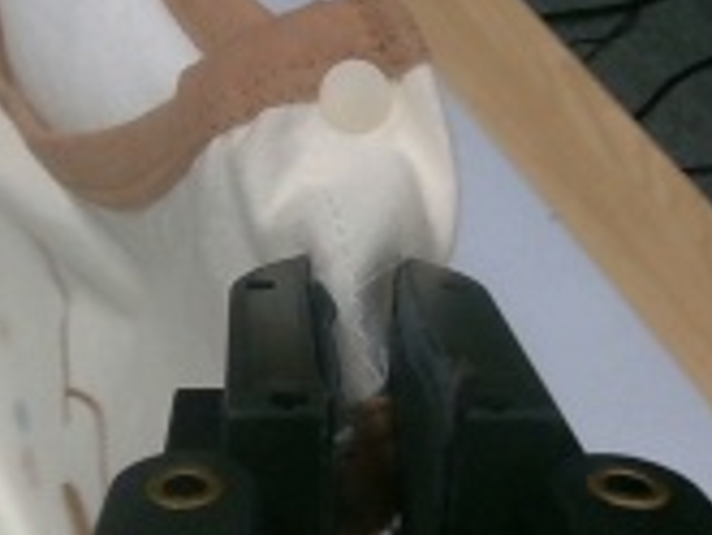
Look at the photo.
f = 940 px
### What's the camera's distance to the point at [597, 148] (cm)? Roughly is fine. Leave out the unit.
46

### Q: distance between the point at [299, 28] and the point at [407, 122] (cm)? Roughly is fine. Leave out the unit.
2

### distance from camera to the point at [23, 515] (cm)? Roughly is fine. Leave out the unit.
27

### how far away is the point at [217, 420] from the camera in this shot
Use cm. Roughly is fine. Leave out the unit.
9

